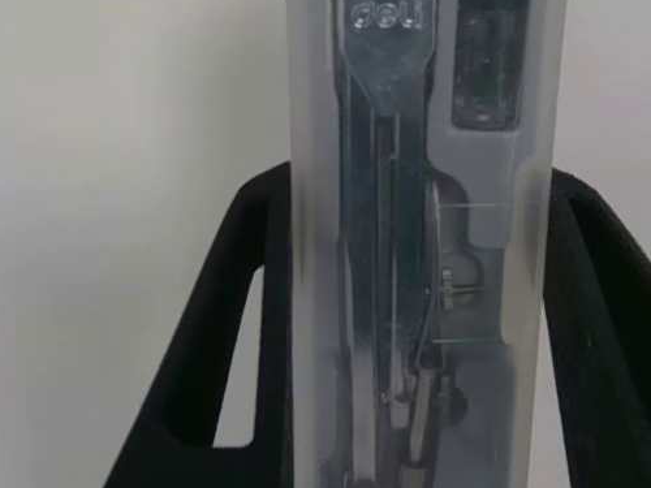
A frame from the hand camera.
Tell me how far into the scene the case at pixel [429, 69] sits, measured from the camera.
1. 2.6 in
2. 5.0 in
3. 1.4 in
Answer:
2.
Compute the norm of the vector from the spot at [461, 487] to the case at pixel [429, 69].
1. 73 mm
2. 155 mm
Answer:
1.
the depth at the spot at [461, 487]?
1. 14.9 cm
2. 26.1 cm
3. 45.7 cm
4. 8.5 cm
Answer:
1.
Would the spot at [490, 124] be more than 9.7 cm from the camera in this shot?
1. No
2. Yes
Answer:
2.
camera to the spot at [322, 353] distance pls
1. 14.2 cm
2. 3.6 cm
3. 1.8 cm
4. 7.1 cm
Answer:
1.
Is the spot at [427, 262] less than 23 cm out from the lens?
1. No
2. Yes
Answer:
2.
